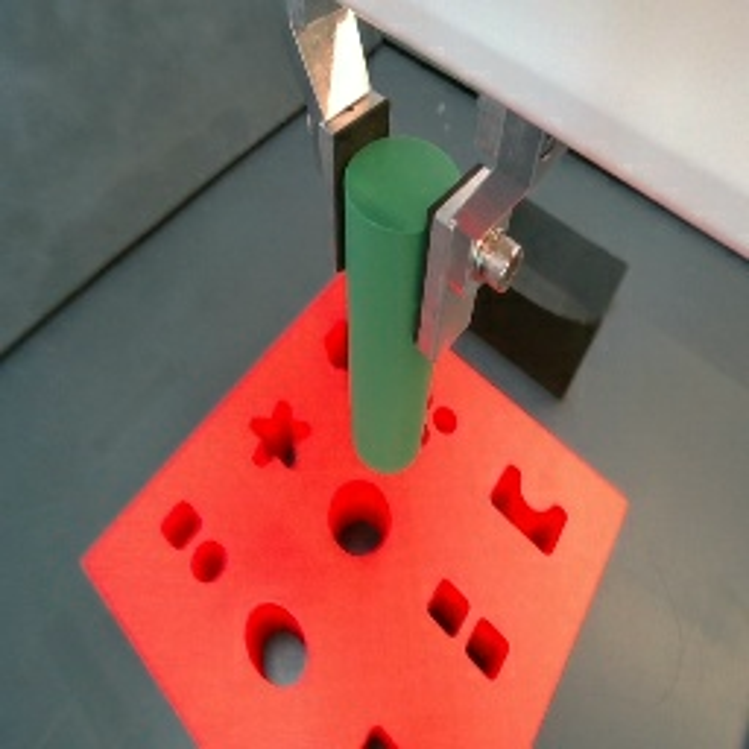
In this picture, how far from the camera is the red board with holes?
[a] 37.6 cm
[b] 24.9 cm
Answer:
b
